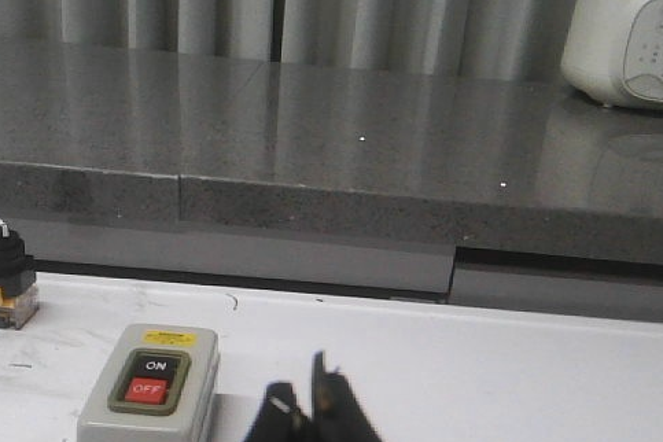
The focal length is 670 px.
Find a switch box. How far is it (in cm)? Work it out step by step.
Position in the image: (146, 416)
Opposite edges: (84, 408), (209, 424)
Span in the image = √((209 − 84)² + (424 − 408)²) = 126 px
Actual span ≈ 6.3 cm
Depth = focal length × actual span ÷ span in the image = 670 × 6.3 ÷ 126 = 33.5 cm
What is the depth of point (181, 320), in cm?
50.6
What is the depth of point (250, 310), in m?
0.527
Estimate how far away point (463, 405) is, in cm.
43.5
